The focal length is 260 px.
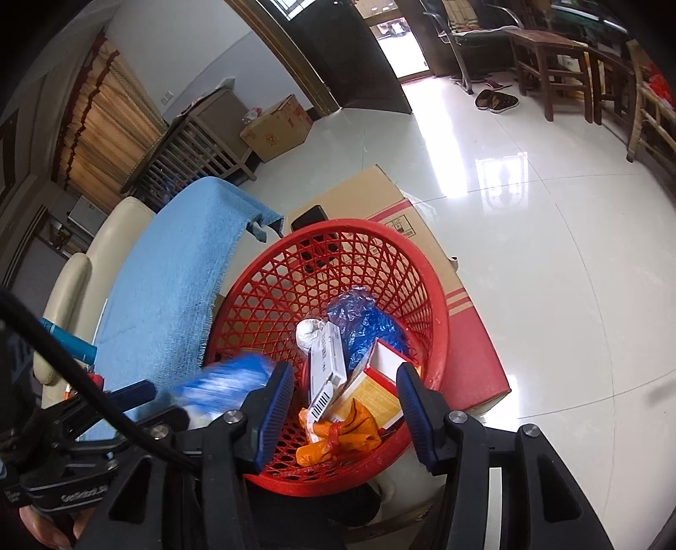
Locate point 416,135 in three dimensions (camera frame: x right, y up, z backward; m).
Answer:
(0.412, 0.907, -1.202)

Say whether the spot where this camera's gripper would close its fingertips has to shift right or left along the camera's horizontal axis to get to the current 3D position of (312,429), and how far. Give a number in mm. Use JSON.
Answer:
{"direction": "left", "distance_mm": 25}

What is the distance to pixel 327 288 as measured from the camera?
310mm

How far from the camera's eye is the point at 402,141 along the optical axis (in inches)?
48.36

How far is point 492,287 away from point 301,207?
58.0cm

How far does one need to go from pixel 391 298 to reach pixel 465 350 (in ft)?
0.329

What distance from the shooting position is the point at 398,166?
1147 mm

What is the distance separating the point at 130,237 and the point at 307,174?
3.703 ft

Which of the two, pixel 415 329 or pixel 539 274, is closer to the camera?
pixel 415 329

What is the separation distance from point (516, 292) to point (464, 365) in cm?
54.5

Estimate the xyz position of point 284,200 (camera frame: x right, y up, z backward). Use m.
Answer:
(-0.359, 0.605, -1.505)

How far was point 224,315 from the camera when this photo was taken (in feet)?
0.865

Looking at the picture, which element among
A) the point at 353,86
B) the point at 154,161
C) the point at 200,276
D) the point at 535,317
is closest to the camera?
the point at 200,276

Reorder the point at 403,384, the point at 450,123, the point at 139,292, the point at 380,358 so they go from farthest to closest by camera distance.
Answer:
1. the point at 450,123
2. the point at 139,292
3. the point at 380,358
4. the point at 403,384

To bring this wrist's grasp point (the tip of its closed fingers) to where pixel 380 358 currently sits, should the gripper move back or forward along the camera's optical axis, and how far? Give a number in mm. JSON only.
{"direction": "forward", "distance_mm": 75}

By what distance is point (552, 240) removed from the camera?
2.031 feet

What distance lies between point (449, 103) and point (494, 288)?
136.7cm

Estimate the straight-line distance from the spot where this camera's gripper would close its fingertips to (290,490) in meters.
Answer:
0.098

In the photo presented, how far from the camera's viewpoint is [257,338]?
0.291 meters

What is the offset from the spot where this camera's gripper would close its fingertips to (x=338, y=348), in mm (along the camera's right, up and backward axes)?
(-5, -10, -108)

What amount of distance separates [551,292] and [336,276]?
26.36 inches

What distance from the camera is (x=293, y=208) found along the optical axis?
139.8cm

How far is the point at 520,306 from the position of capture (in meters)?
0.612

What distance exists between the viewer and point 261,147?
1.868 meters

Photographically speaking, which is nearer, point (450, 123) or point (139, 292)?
point (139, 292)

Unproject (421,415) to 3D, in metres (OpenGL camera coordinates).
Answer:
(0.027, -0.040, -0.080)

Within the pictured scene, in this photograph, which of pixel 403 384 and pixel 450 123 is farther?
pixel 450 123
